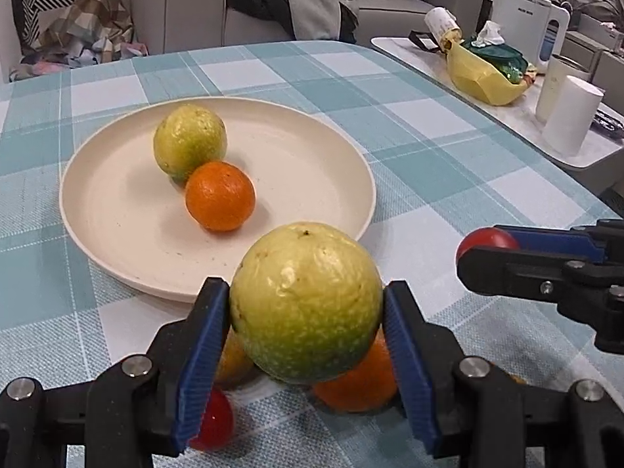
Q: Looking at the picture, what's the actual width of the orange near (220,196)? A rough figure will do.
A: ~4 centimeters
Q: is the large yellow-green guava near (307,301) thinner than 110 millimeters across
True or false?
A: True
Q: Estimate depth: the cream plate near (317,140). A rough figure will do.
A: ~30 centimeters
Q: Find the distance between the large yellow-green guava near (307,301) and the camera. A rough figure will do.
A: ~10 centimeters
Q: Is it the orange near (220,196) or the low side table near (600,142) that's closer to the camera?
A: The orange
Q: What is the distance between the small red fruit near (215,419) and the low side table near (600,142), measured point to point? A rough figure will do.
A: ~85 centimeters
